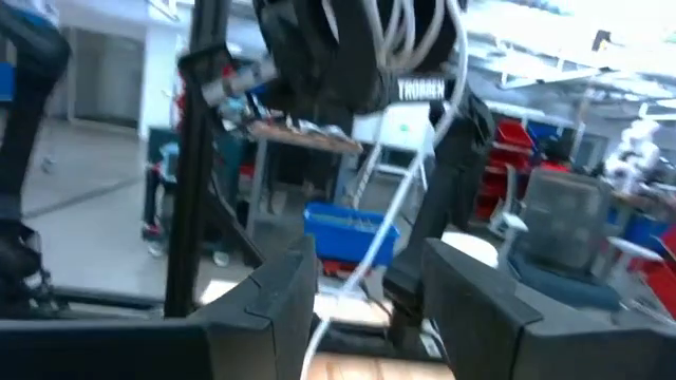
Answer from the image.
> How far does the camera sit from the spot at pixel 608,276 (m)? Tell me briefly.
Roughly 2.06 meters.
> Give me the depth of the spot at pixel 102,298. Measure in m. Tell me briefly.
Estimated at 0.54 meters.
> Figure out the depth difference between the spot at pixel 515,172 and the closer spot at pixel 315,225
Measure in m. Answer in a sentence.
That's about 1.49 meters.
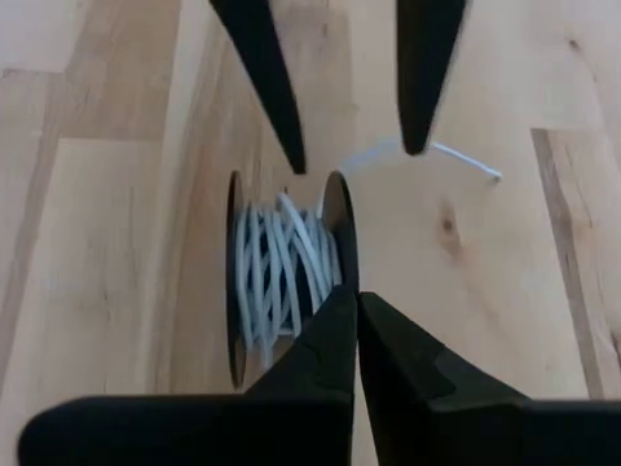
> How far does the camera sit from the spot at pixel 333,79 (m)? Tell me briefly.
Roughly 0.21 meters.
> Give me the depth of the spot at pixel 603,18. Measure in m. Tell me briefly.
Estimated at 0.24 meters.
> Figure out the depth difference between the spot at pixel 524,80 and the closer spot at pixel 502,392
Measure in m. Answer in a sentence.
That's about 0.16 meters.
